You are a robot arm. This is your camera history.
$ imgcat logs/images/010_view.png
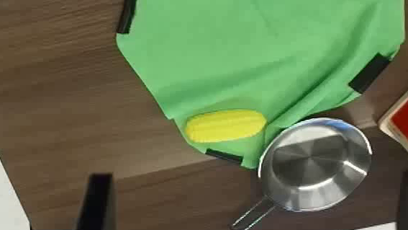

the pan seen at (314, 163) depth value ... 70 centimeters
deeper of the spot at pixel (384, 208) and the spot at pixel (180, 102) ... the spot at pixel (384, 208)
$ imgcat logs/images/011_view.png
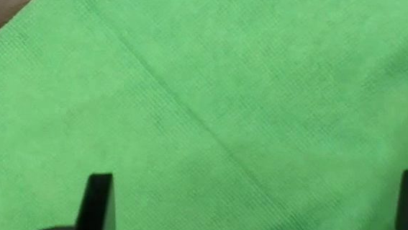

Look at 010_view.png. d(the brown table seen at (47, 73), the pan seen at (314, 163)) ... 35 centimeters
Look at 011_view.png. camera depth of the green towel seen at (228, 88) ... 28 centimeters
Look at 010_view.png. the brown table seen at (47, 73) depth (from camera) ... 59 centimeters
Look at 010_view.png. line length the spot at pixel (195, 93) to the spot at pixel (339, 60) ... 17 centimeters
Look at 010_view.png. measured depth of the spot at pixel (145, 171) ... 67 centimeters
